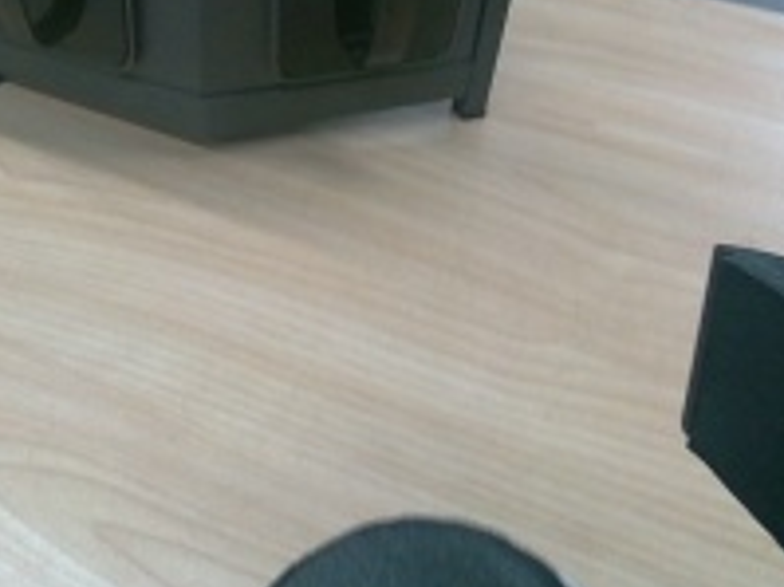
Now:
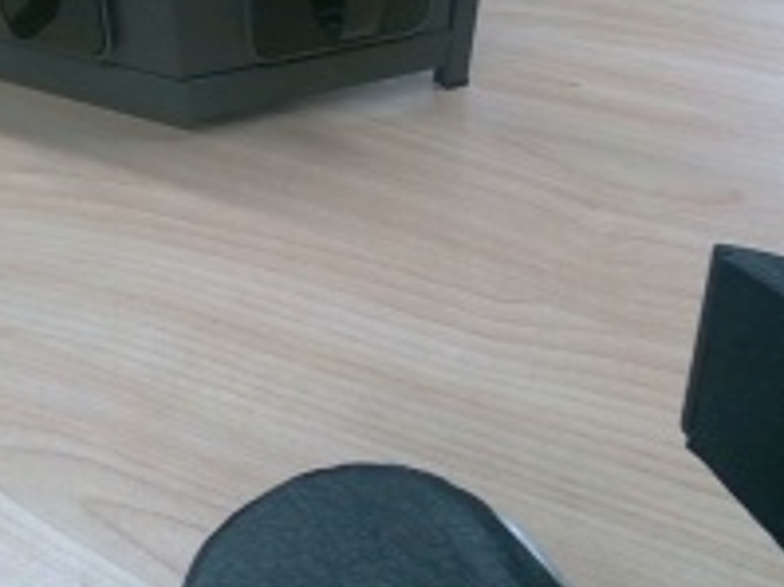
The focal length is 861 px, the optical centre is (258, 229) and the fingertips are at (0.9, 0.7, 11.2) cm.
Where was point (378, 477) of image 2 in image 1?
[439, 534]
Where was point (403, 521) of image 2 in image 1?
[468, 582]
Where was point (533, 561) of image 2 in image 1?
out of view
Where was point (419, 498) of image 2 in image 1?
[481, 557]
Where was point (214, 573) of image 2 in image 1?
out of view
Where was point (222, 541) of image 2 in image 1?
out of view
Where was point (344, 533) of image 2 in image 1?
out of view
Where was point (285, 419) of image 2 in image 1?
[300, 449]
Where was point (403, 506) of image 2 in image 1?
[466, 565]
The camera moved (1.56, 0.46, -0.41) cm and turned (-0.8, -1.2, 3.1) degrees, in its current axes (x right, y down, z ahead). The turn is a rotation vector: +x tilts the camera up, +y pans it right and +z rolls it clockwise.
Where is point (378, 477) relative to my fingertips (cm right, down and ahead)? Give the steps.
In image 1: (439, 534)
Lens distortion: small
Without the rotation = (439, 534) rotated by (0.8, 1.2, -3.1) degrees = (473, 511)
Shift in x = 473 − 378 = 95 px
Pixels from centre = 473 − 258 = 215 px
Depth = (focal length × move right − pixels from centre × move ahead) ÷ shift = (861 × 1.56 − 215 × (-0.41)) ÷ 95 = (1343.16 − (-88.15)) ÷ 95 = 1431.31 ÷ 95 = 15.1 cm
Right of the camera = (x − centre x) × depth ÷ focal length = (378 − 258) × 15.1 ÷ 861 = 2.1 cm
Down from the camera = (y − centre y) × depth ÷ focal length = (477 − 229) × 15.1 ÷ 861 = 4.3 cm
Offset = (right, down, depth) − fingertips = (2.1, 4.3, 15.1) − (0.9, 0.7, 11.2) = (1.2, 3.6, 3.9) cm
Is that point where the fingertips would close? no
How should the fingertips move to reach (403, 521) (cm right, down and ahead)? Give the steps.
In image 1: (468, 582)
Lens distortion: small
Without the rotation = (468, 582) rotated by (0.8, 1.2, -3.1) degrees = (504, 558)
Shift in x = 504 − 403 = 101 px
Pixels from centre = 504 − 258 = 246 px
Depth = (focal length × move right − pixels from centre × move ahead) ÷ shift = (861 × 1.56 − 246 × (-0.41)) ÷ 101 = (1343.16 − (-100.86)) ÷ 101 = 1444.02 ÷ 101 = 14.3 cm
Right of the camera = (x − centre x) × depth ÷ focal length = (403 − 258) × 14.3 ÷ 861 = 2.4 cm
Down from the camera = (y − centre y) × depth ÷ focal length = (521 − 229) × 14.3 ÷ 861 = 4.8 cm
Offset = (right, down, depth) − fingertips = (2.4, 4.8, 14.3) − (0.9, 0.7, 11.2) = (1.5, 4.1, 3.1) cm
Is that point where the fingertips would close? no
